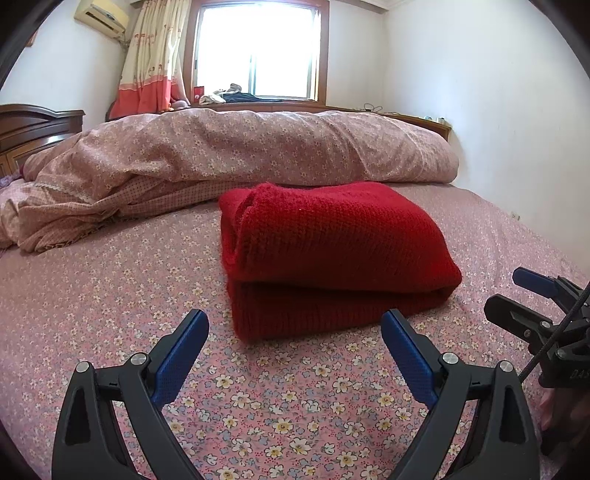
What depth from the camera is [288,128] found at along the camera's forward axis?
1.255 ft

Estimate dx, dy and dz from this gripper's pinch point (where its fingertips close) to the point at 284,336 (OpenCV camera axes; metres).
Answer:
(-0.008, 0.034, 0.036)

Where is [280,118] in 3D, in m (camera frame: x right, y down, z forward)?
(-0.028, -0.252, 0.393)

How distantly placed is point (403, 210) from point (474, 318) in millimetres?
137

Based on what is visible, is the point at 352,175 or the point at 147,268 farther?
the point at 352,175

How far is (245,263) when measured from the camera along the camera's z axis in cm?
12.4

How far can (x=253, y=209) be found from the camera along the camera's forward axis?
0.402ft

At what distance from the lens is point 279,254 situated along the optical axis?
0.126m

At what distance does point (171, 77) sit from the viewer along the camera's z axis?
1517 mm

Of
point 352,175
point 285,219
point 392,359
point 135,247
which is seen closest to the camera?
point 285,219

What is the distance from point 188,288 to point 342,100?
2762 mm

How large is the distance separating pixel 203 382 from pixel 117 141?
0.456 metres

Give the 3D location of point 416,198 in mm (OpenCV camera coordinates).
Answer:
(286, -114, 469)

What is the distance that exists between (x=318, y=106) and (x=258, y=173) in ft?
6.679

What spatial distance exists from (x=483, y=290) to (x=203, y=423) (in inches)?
12.20

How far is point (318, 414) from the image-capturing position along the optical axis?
11.3 centimetres

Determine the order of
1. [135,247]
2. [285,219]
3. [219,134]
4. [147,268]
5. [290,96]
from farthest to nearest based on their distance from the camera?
[290,96]
[219,134]
[135,247]
[147,268]
[285,219]

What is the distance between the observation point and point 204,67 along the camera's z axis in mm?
1806

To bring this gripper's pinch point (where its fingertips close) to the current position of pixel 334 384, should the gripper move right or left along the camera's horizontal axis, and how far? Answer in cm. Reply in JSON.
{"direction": "right", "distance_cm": 2.7}

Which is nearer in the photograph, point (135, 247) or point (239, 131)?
point (135, 247)

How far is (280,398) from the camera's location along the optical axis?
4.88 inches

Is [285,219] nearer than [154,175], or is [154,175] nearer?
[285,219]

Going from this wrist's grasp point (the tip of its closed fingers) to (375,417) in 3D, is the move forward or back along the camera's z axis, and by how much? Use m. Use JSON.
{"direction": "back", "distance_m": 0.023}

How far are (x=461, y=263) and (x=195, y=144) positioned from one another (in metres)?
0.452

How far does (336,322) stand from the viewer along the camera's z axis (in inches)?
6.58

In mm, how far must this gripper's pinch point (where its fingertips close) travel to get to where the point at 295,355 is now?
52

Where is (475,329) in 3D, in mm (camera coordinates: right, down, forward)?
(175, 79, 156)
